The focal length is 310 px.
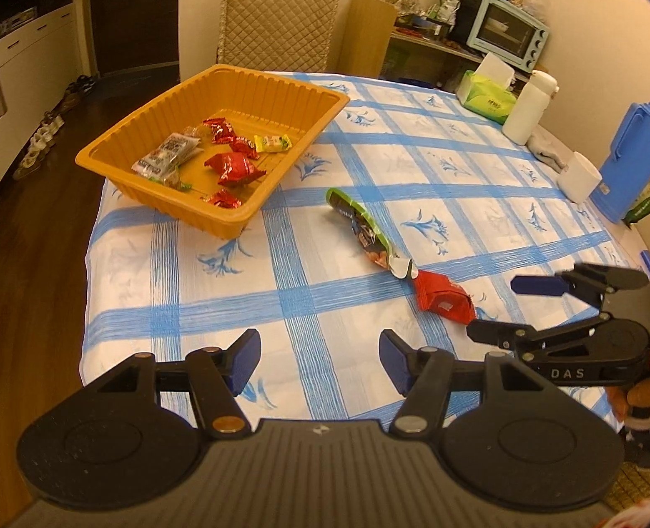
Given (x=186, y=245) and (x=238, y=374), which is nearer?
(x=238, y=374)

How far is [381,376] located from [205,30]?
1.407m

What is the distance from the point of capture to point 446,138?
1.613 ft

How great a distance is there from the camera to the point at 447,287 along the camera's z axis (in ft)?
0.860

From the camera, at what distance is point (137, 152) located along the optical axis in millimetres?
298

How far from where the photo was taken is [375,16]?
0.868 meters

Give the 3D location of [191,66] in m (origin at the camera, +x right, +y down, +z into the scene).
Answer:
(-0.596, -0.882, 1.089)

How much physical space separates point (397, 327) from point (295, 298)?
92 mm

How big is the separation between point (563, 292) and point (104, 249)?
0.426 meters

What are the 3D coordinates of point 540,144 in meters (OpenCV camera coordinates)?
(0.502, -0.274, 0.555)

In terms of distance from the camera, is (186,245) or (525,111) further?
(525,111)

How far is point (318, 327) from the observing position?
0.249 metres

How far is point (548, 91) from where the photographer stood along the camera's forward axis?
45.5 centimetres

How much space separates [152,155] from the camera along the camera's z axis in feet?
0.989

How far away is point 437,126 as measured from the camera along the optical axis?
0.514 m

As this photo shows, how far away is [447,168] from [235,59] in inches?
37.48

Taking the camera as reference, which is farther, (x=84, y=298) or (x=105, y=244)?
(x=84, y=298)

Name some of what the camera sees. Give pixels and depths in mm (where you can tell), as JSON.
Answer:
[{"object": "white bottle", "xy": [530, 108], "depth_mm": 504}, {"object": "white cup", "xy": [578, 177], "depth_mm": 449}, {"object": "red packet", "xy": [443, 298], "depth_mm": 262}, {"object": "orange ribbed tray", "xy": [262, 96], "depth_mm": 391}, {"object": "green tissue box", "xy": [489, 94], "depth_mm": 576}, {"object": "blue container", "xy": [633, 162]}]
